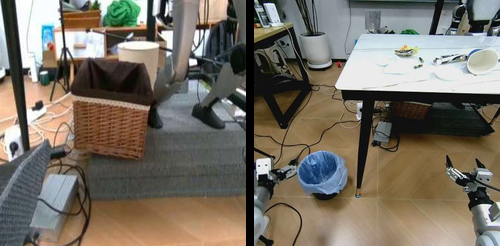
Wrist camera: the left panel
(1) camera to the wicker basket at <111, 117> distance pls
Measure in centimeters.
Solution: 87.0 cm.
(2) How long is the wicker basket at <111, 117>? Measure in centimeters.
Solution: 29.2 cm.
